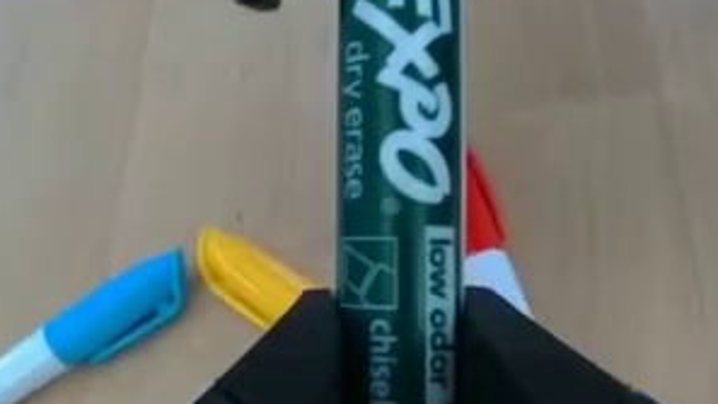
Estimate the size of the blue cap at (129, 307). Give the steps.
Actual span ~ 3.6 cm
Endpoints: (56, 353), (181, 276)
Span in pixels = sqrt((181 - 56)**2 + (353 - 276)**2) = 147 px
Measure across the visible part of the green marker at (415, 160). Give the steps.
Actual span ~ 1.6 cm
Endpoints: (339, 160), (460, 160)
Span in pixels = 460 - 339 = 121 px
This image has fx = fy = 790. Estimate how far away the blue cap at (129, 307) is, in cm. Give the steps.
Depth = focal length * actual span / span in pixels = 790 * 3.6 / 147 = 19.3 cm
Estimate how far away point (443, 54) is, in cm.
10.1
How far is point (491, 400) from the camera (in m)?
0.08
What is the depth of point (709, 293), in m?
0.16
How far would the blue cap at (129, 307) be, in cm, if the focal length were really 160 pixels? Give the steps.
Depth = focal length * actual span / span in pixels = 160 * 3.6 / 147 = 3.9 cm
